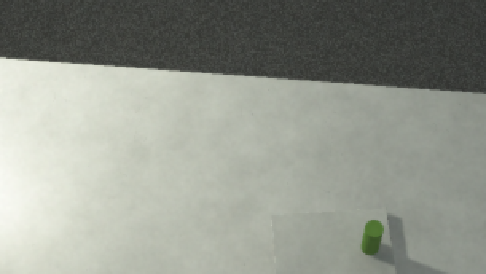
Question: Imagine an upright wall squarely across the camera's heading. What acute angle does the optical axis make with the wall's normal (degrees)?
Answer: 57 deg

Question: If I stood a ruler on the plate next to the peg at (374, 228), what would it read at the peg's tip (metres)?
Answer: 0.055 meters

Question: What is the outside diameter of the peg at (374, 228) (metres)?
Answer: 0.023 meters

